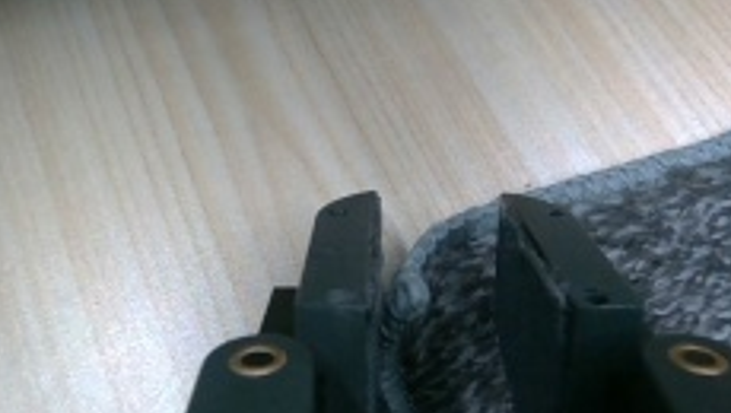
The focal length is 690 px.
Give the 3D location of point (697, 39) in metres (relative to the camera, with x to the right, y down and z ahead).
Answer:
(0.066, -0.033, 0.135)

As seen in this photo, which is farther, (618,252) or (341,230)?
(618,252)

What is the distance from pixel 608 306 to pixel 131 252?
0.261 ft

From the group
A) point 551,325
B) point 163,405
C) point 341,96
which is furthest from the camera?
point 341,96

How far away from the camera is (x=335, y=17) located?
0.444ft

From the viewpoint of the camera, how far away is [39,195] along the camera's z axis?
0.120 m

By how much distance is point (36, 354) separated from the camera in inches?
4.34

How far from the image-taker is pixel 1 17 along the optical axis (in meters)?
0.134

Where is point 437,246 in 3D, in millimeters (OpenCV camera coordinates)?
(11, 6, 106)

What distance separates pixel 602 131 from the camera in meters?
0.127

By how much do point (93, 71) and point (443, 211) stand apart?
7.0 centimetres

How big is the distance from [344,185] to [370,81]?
22 millimetres

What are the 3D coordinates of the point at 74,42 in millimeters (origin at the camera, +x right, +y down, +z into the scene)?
(-55, -31, 132)

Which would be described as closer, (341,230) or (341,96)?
(341,230)

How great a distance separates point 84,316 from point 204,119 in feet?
0.131

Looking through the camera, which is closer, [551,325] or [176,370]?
[551,325]

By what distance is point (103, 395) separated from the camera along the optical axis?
0.354ft

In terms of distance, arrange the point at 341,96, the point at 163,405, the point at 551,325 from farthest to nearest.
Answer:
the point at 341,96 > the point at 163,405 > the point at 551,325

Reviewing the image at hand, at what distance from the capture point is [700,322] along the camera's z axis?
4.45 inches

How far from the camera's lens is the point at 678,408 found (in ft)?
0.194

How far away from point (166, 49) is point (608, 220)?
87 millimetres

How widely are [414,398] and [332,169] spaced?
0.045m

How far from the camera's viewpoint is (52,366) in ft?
0.359
